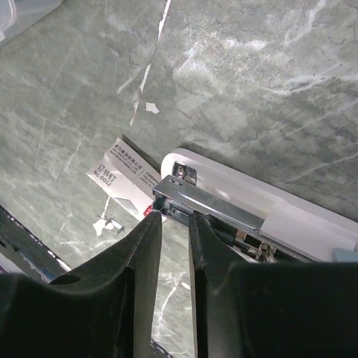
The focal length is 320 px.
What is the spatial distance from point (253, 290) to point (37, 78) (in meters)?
0.217

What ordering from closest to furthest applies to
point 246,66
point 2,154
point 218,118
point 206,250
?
1. point 206,250
2. point 246,66
3. point 218,118
4. point 2,154

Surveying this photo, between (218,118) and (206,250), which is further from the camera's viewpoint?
(218,118)

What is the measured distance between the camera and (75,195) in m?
0.266

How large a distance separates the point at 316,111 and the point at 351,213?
0.161 feet

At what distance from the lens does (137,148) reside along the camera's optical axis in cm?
19.2

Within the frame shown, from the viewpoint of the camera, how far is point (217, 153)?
162 mm

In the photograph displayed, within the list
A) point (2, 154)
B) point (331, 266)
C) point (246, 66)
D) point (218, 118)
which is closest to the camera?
point (331, 266)

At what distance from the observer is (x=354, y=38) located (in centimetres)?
10.4

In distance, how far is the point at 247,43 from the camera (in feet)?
0.408

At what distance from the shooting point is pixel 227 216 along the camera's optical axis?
146 millimetres

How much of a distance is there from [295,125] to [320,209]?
0.040 metres

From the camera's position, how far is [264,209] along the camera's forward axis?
14.9 centimetres

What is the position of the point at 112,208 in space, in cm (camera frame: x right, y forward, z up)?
(-5.0, 24.5, -2.2)

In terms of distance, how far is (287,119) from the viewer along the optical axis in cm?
13.2

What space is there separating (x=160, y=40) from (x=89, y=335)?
5.00 inches

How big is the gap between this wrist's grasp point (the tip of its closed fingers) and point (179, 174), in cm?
3.1

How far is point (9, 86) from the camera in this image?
0.764 feet

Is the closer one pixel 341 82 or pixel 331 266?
pixel 331 266

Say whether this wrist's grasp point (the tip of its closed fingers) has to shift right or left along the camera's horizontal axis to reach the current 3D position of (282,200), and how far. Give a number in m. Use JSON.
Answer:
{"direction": "right", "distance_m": 0.049}

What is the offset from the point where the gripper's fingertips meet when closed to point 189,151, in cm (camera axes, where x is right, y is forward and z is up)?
(0.7, 2.0, 3.2)

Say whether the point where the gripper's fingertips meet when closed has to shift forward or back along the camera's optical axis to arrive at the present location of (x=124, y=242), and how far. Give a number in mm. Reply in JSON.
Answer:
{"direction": "back", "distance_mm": 48}

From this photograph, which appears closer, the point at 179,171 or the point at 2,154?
the point at 179,171

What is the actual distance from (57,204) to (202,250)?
0.760 ft

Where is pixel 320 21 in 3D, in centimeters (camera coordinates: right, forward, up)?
(4.8, 10.7, 5.3)

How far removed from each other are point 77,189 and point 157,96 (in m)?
0.128

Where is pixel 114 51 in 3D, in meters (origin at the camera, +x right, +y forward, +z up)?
(-0.032, 0.163, 0.064)
